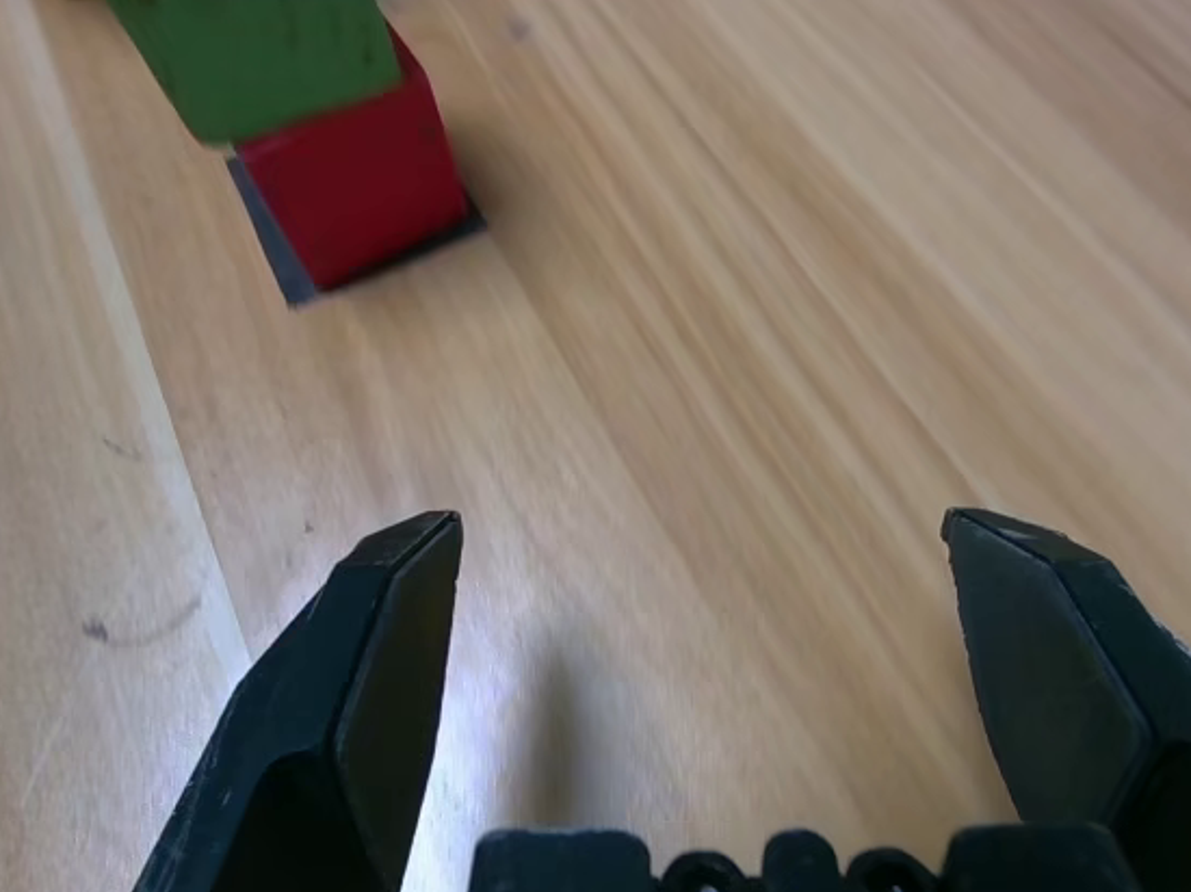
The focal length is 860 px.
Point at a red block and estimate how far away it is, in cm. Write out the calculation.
Position in the image: (358, 182)
Endpoints: (274, 213), (441, 117)
Span in pixels = √((441 − 274)² + (213 − 117)²) = 193 px
Physical span ≈ 3.9 cm
Depth = focal length × physical span / span in pixels = 860 × 3.9 / 193 = 17.4 cm
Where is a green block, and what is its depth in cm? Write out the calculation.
Position in the image: (247, 63)
Endpoints: (150, 66), (397, 66)
Span in pixels = 397 − 150 = 247 px
Physical span ≈ 4.2 cm
Depth = focal length × physical span / span in pixels = 860 × 4.2 / 247 = 14.6 cm
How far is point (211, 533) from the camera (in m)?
0.17
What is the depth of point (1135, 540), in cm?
15.9
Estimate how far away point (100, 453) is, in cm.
17.6
